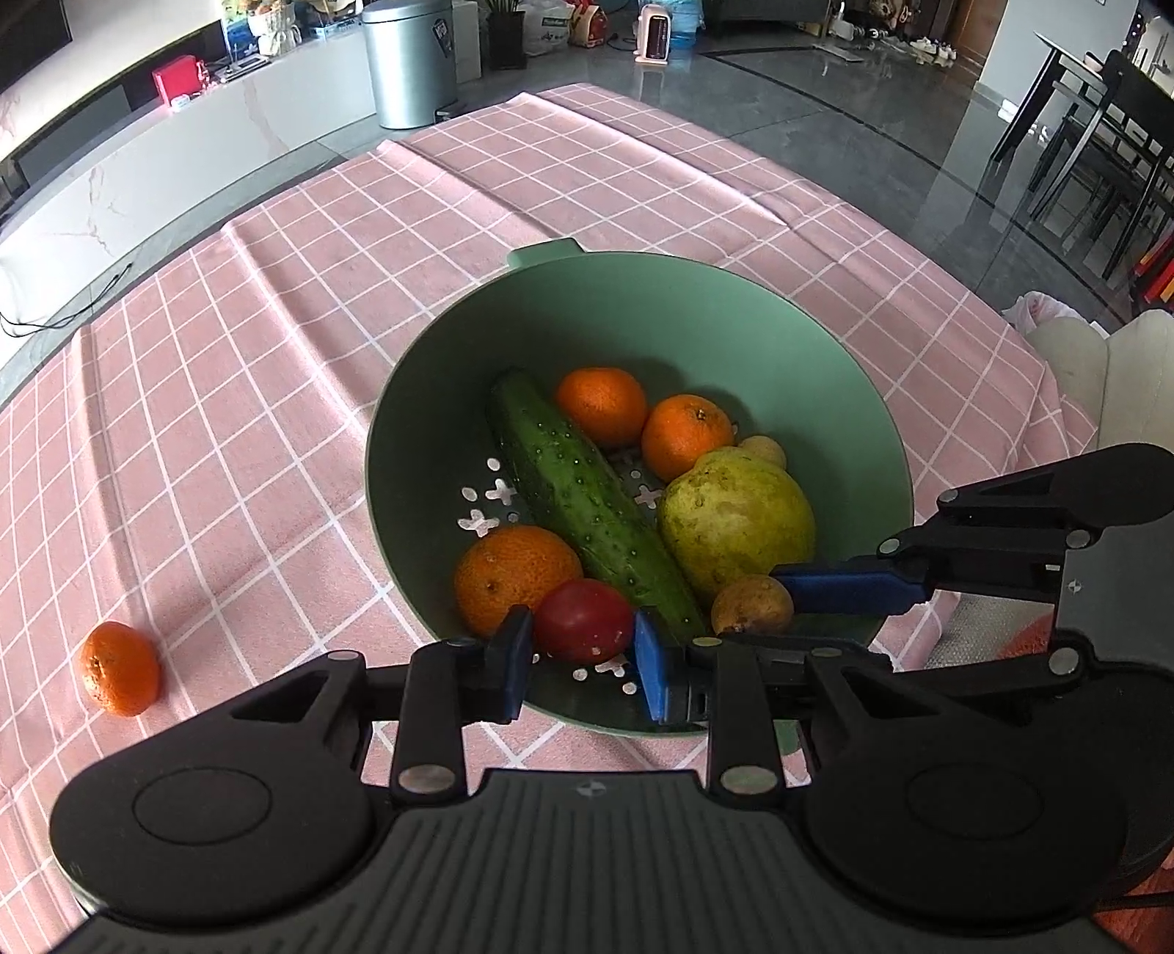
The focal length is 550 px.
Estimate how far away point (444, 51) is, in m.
1.083
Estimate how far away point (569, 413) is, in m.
0.239
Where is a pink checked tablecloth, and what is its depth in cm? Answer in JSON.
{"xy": [256, 368], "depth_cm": 29.2}
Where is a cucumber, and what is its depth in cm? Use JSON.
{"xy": [587, 500], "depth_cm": 20.3}
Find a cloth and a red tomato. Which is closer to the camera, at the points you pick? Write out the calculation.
Cloth: pixel (218, 528), depth: about 24.0 cm
Red tomato: pixel (585, 621), depth: about 14.5 cm
Depths: 14.5 < 24.0
Closer to the camera: red tomato
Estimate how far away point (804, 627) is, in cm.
17.7
